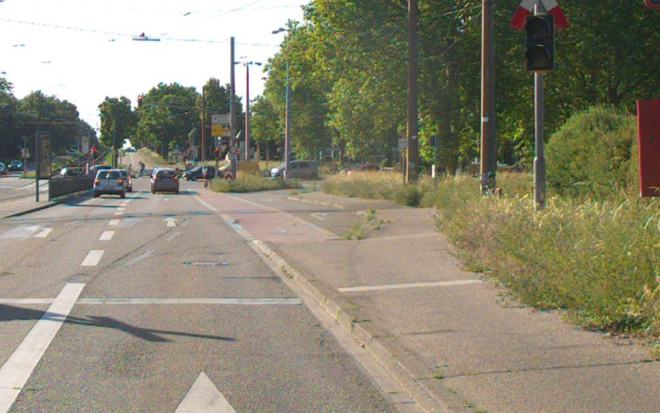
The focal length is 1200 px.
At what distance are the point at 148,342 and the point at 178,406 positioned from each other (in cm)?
291

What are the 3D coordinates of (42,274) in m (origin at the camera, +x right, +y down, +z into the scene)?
(-4.00, 0.92, 16.54)

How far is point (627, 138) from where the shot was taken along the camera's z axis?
26883 millimetres

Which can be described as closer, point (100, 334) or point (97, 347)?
point (97, 347)

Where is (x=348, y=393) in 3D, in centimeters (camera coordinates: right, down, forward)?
(12, 119, 817)

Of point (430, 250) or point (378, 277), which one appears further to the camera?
point (430, 250)

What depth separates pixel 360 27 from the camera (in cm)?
5429

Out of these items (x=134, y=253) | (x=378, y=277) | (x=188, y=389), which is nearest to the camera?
(x=188, y=389)

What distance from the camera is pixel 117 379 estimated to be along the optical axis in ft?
28.1

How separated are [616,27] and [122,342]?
5051 centimetres

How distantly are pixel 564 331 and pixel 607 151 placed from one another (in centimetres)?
1797

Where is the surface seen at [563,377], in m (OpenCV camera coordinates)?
(1.49, 1.04, 8.00)

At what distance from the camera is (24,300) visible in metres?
13.5

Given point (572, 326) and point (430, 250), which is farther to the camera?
point (430, 250)

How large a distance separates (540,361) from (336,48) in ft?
155

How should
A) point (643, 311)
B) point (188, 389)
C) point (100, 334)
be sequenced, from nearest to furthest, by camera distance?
point (188, 389), point (643, 311), point (100, 334)

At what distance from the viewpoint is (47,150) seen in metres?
51.0

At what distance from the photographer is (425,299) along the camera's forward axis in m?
12.4

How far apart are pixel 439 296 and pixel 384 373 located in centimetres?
355

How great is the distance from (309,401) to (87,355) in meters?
2.37

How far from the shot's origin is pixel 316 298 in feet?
45.5

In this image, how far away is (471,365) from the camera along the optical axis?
28.3ft

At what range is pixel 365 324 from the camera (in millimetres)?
11133
